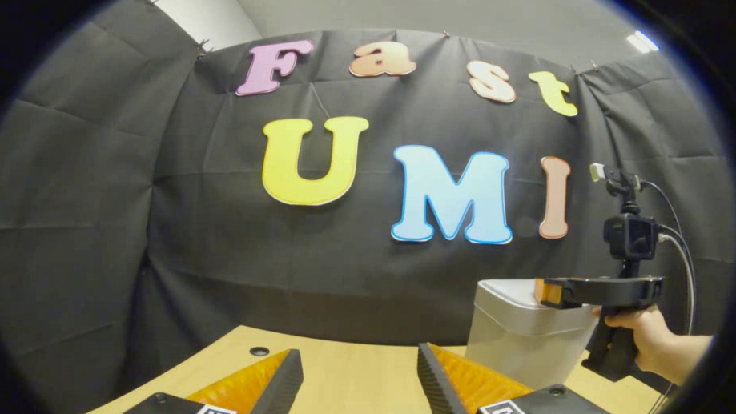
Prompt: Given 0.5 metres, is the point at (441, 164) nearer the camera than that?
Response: No

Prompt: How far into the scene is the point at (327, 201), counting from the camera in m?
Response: Depth: 0.717 metres.

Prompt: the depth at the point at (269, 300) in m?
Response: The point at (269, 300) sits about 0.679 metres away.

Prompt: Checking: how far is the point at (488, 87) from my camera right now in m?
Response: Approximately 0.790 metres.

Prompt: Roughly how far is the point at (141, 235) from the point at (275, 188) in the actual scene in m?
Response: It's about 0.619 metres.

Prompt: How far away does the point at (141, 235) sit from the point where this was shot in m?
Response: 0.698 metres.

